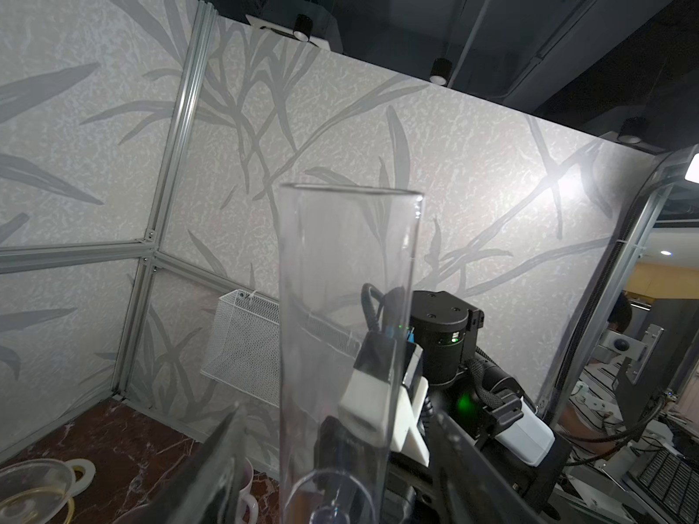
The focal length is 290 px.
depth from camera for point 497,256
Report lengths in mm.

Roughly 679 millimeters

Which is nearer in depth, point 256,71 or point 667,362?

Point 667,362

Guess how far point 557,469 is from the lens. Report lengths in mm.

Roughly 401 millimeters

